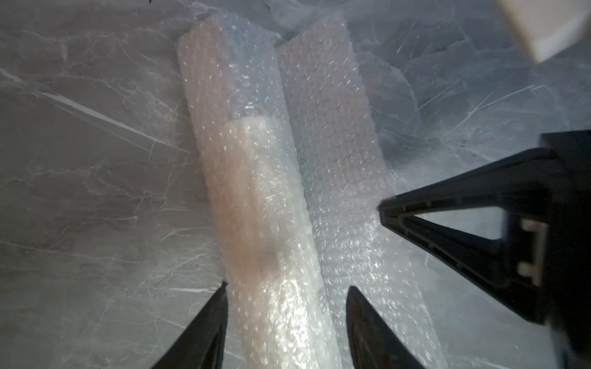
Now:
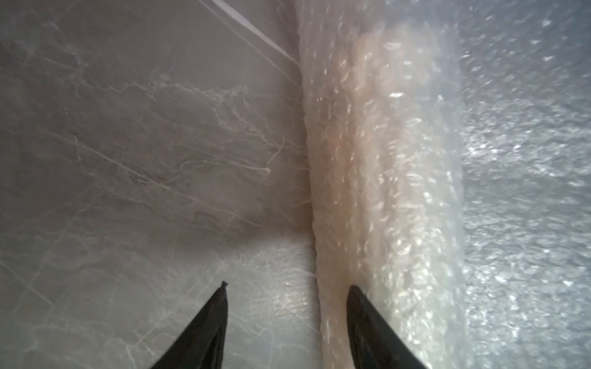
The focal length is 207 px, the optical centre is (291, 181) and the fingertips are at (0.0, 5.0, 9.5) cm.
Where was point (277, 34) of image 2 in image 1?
[126, 118]
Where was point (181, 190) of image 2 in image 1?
[64, 251]
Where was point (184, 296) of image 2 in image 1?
[80, 338]
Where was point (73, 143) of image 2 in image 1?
out of view
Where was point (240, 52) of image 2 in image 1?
[97, 136]
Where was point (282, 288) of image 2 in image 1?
[164, 308]
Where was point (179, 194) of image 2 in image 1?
[64, 254]
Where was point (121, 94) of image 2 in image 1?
[3, 188]
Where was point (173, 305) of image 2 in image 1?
[71, 349]
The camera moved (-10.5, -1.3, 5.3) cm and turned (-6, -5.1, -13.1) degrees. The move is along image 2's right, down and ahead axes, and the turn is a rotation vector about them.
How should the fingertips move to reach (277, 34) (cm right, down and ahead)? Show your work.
Match in image 1: (126, 118)
Lens distortion: small
With the camera's turn undone = (126, 118) rotated by (6, 5.1, 13.1) degrees = (168, 65)
Disparity in x = 168 - 277 = -109 px
Pixels from centre = 168 - 291 = -123 px
Depth = (focal length * move right - pixels from centre * move ahead) / disparity = (207 * (-10.5) - (-123) * 5.3) / (-109) = (-2173.5 - (-651.9)) / (-109) = -1521.6 / (-109) = 14.0 cm
Right of the camera ~ -0.9 cm
Down from the camera ~ -9.4 cm
From the fingertips = (right, down, depth) - fingertips = (-0.9, -9.4, 14.0) - (0.0, 5.0, 9.5) = (-0.9, -14.4, 4.5) cm
Between the fingers? no
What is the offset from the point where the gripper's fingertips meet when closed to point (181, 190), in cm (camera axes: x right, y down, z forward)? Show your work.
Match in image 1: (64, 251)
Lens distortion: small
With the camera's turn undone = (64, 251) rotated by (6, 5.1, 13.1) degrees = (98, 178)
Disparity in x = 98 - 181 = -83 px
Pixels from centre = 98 - 291 = -193 px
Depth = (focal length * move right - pixels from centre * move ahead) / disparity = (207 * (-10.5) - (-193) * 5.3) / (-83) = (-2173.5 - (-1022.9)) / (-83) = -1150.6 / (-83) = 13.9 cm
Right of the camera = (x - centre x) * depth / focal length = (181 - 291) * 13.9 / 207 = -7.4 cm
Down from the camera = (y - centre y) * depth / focal length = (190 - 181) * 13.9 / 207 = 0.6 cm
From the fingertips = (right, down, depth) - fingertips = (-7.4, 0.6, 13.9) - (0.0, 5.0, 9.5) = (-7.4, -4.4, 4.4) cm
Between the fingers? no
